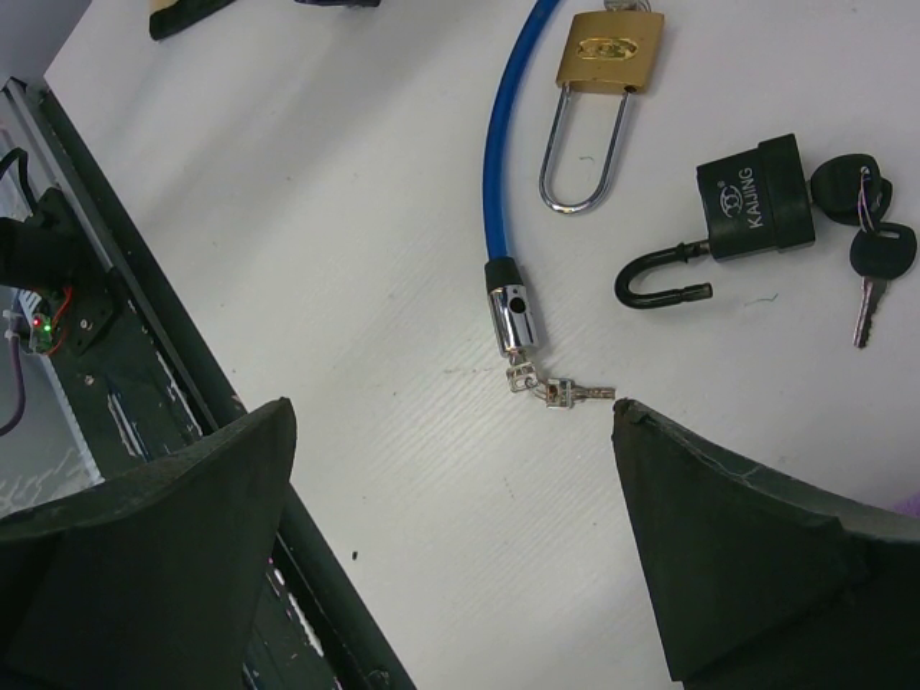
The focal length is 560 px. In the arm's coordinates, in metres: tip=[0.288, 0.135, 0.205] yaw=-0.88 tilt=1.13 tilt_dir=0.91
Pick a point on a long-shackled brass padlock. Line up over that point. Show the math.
Long-shackled brass padlock: pixel (611, 49)
Going straight down, the gripper lands at: (593, 434)
Error right in the image ≈ 0.026 m
Error up in the image ≈ 0.232 m
Image right, in the arm's axes = (cos(yaw), sin(yaw)) = (cos(-0.88), sin(-0.88)) = (0.637, -0.771)
Image up, in the arm's axes = (-sin(yaw), cos(yaw)) = (0.771, 0.637)
Move = error right · image right + error up · image up = 0.026 · (0.637, -0.771) + 0.232 · (0.771, 0.637) = (0.195, 0.128) m
Goal = tip + move = (0.288, 0.135) + (0.195, 0.128) = (0.483, 0.263) m
Length of the move = √(0.195² + 0.128²) = 0.233 m
Lined up before moving (within 0.02 m)? 0.233 ≥ 0.02, so no
